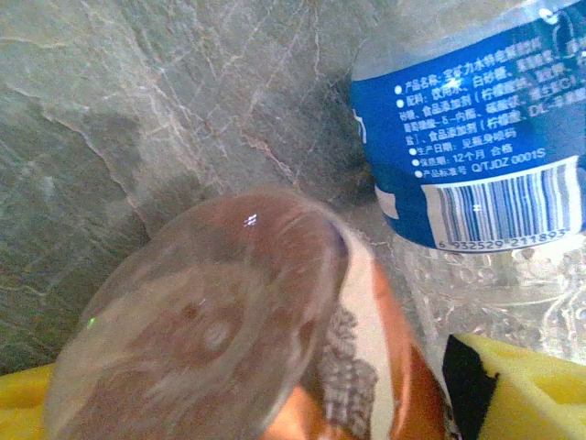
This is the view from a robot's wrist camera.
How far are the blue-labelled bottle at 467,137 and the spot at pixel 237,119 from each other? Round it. 6 centimeters.
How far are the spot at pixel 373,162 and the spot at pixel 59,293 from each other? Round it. 8 centimeters.
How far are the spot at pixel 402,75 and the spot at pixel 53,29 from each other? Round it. 7 centimeters.
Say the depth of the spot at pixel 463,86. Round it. 7 centimeters.
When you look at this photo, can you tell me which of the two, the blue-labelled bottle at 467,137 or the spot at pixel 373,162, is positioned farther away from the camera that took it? The spot at pixel 373,162.
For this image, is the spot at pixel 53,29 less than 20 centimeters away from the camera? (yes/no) Yes.
